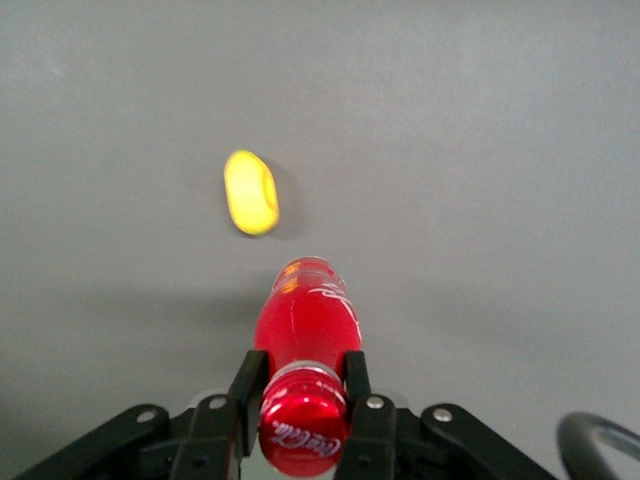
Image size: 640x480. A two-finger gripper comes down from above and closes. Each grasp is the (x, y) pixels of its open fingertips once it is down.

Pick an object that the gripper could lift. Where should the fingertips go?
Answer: [[223, 198], [284, 188]]

